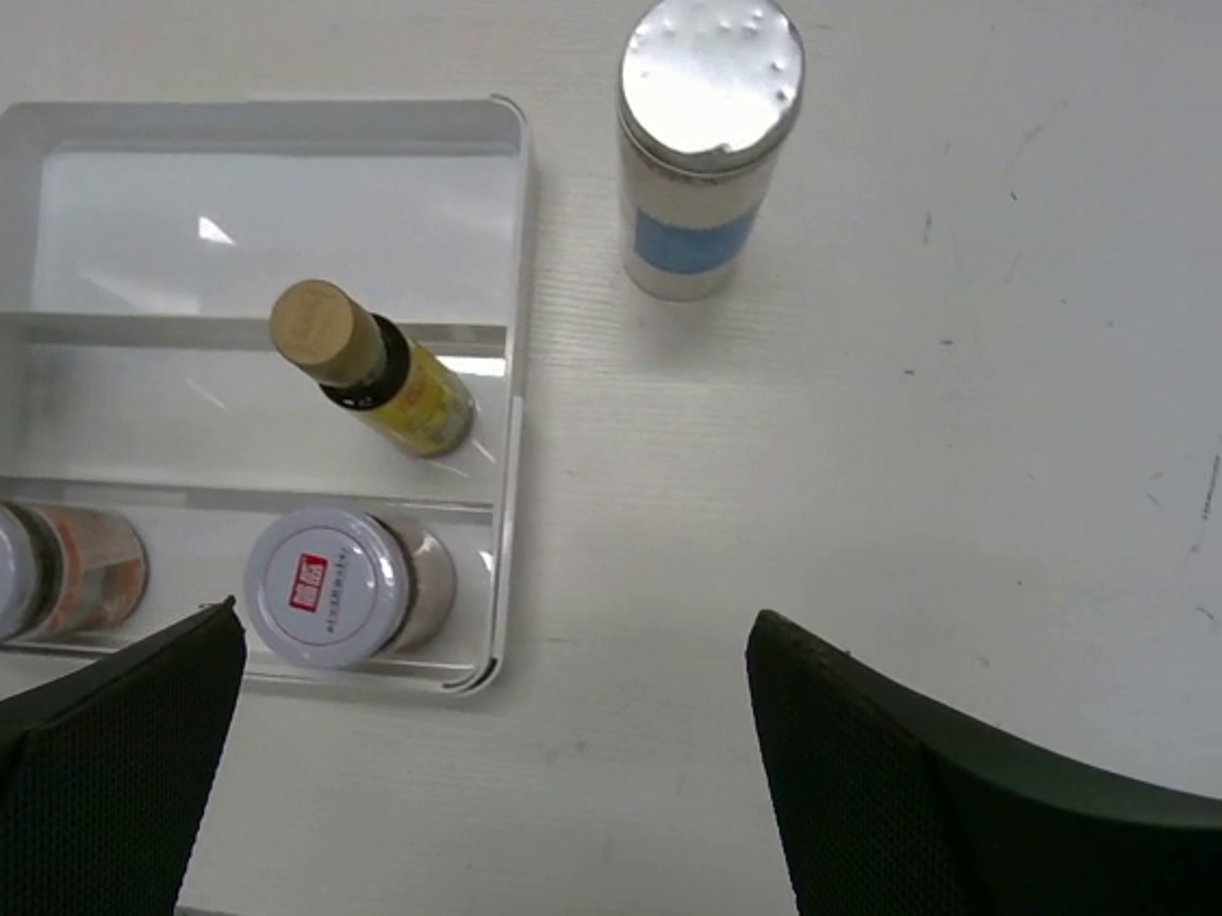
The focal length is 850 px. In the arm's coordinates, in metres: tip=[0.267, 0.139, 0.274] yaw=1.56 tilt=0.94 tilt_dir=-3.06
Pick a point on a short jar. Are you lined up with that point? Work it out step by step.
Short jar: at (346, 587)
Spot straight below the gripper: (582, 596)
Gap right in the picture ≈ -0.081 m
Gap up in the picture ≈ 0.005 m
Picture right, in the arm's axes = (cos(yaw), sin(yaw)) = (cos(1.56), sin(1.56)) = (0.011, 1.000)
Picture up, in the arm's axes = (-sin(yaw), cos(yaw)) = (-1.000, 0.011)
Move = gap right · picture right + gap up · picture up = -0.081 · (0.011, 1.000) + 0.005 · (-1.000, 0.011) = (-0.006, -0.081) m
New position = tip + move = (0.267, 0.139) + (-0.006, -0.081) = (0.261, 0.058) m
Length of the move = √((-0.006)² + (-0.081)²) = 0.081 m
Lined up (within 0.02 m)? 0.081 ≥ 0.02, so no
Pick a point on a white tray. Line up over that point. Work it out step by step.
White tray: at (129, 389)
Spot straight below the gripper: (582, 596)
Gap right in the picture ≈ -0.232 m
Gap up in the picture ≈ 0.102 m
Picture right, in the arm's axes = (cos(yaw), sin(yaw)) = (cos(1.56), sin(1.56)) = (0.011, 1.000)
Picture up, in the arm's axes = (-sin(yaw), cos(yaw)) = (-1.000, 0.011)
Move = gap right · picture right + gap up · picture up = -0.232 · (0.011, 1.000) + 0.102 · (-1.000, 0.011) = (-0.105, -0.231) m
New position = tip + move = (0.267, 0.139) + (-0.105, -0.231) = (0.162, -0.092) m
Length of the move = √((-0.105)² + (-0.231)²) = 0.254 m
Lined up to begin with (within 0.02 m)? 0.254 ≥ 0.02, so no
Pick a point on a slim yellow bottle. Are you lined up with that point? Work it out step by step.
Slim yellow bottle: at (370, 370)
Spot straight below the gripper: (582, 596)
Gap right in the picture ≈ -0.065 m
Gap up in the picture ≈ 0.079 m
Picture right, in the arm's axes = (cos(yaw), sin(yaw)) = (cos(1.56), sin(1.56)) = (0.011, 1.000)
Picture up, in the arm's axes = (-sin(yaw), cos(yaw)) = (-1.000, 0.011)
Move = gap right · picture right + gap up · picture up = -0.065 · (0.011, 1.000) + 0.079 · (-1.000, 0.011) = (-0.080, -0.064) m
New position = tip + move = (0.267, 0.139) + (-0.080, -0.064) = (0.187, 0.075) m
Length of the move = √((-0.080)² + (-0.064)²) = 0.102 m
Lined up (within 0.02 m)? 0.102 ≥ 0.02, so no
